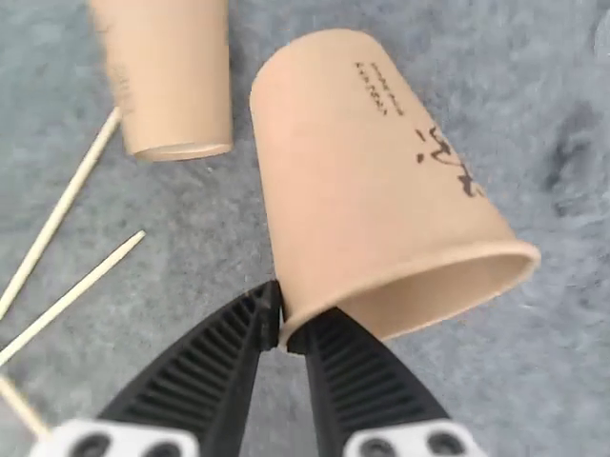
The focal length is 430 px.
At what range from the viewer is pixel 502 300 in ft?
0.853

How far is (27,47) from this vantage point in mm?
261

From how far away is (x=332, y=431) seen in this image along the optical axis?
8.1 cm

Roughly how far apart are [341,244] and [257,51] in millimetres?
200

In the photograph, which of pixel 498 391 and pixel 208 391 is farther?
pixel 498 391

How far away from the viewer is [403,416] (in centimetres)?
8.4

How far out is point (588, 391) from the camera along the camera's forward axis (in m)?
0.259

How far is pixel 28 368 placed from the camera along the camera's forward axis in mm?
243

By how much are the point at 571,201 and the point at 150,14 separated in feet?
0.843

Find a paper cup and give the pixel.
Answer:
(382, 201)

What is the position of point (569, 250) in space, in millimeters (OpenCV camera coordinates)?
(156, 13, 264)

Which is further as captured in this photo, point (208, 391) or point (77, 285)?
point (77, 285)

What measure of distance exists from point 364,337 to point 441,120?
0.642 ft

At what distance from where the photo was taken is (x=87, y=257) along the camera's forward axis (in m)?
0.250

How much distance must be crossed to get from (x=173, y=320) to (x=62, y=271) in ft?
0.229

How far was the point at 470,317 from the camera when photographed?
0.847 ft

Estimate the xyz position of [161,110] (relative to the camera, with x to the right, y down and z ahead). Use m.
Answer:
(-0.073, -0.057, 0.207)

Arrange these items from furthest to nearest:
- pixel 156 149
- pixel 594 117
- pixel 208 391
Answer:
pixel 594 117 → pixel 156 149 → pixel 208 391
